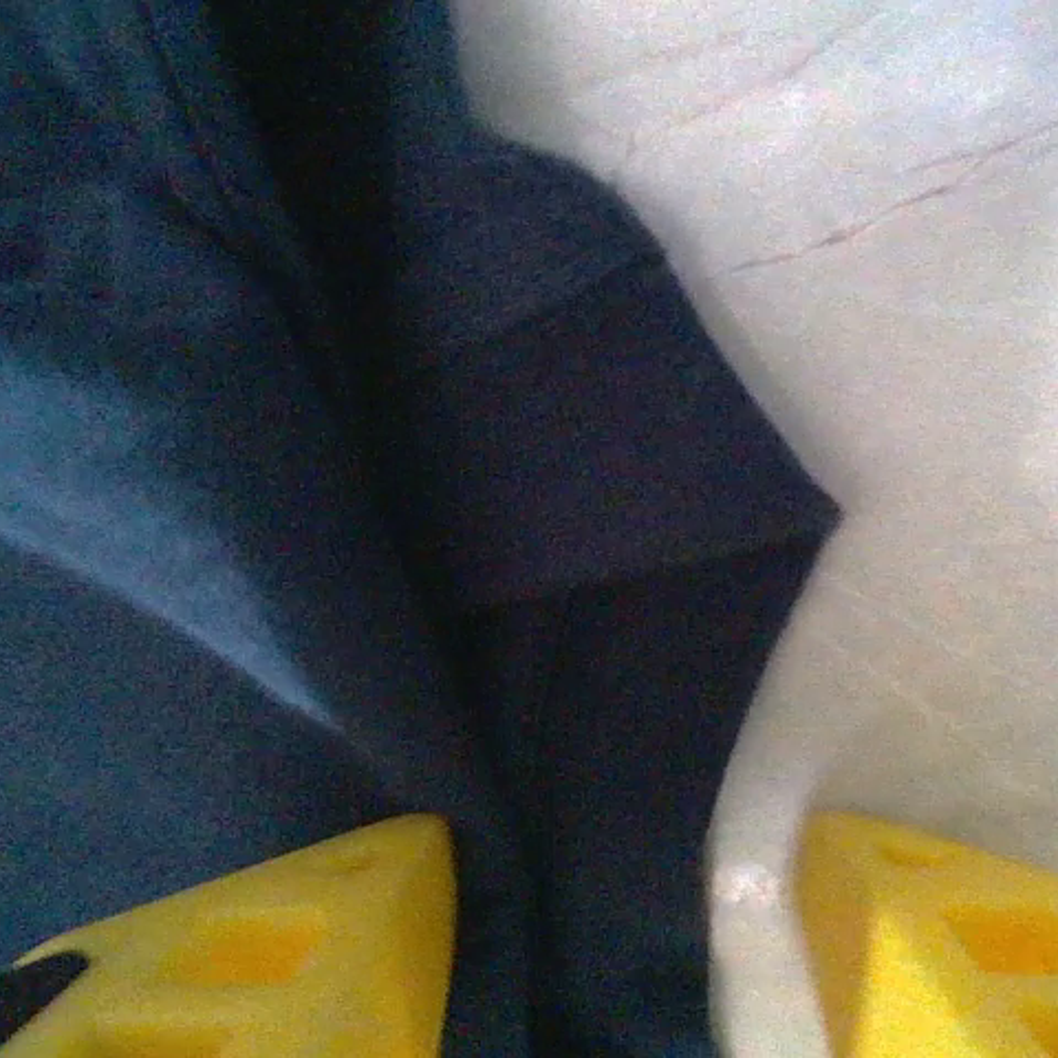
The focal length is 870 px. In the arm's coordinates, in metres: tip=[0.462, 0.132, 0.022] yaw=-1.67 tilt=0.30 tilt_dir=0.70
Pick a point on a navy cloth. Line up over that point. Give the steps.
Navy cloth: pixel (358, 494)
Where the gripper would land: (629, 858)
Gap right in the image ≈ -0.024 m
Gap up in the image ≈ 0.041 m
Image right, in the arm's axes = (cos(yaw), sin(yaw)) = (cos(-1.67), sin(-1.67)) = (-0.099, -0.995)
Image up, in the arm's axes = (-sin(yaw), cos(yaw)) = (0.995, -0.099)
Move = gap right × image right + gap up × image up = -0.024 × (-0.099, -0.995) + 0.041 × (0.995, -0.099) = (0.043, 0.020) m
Target = tip + move = (0.462, 0.132) + (0.043, 0.020) = (0.505, 0.152) m
Length of the move = √(0.043² + 0.020²) = 0.047 m
Lined up before moving (within 0.02 m)? 0.047 ≥ 0.02, so no
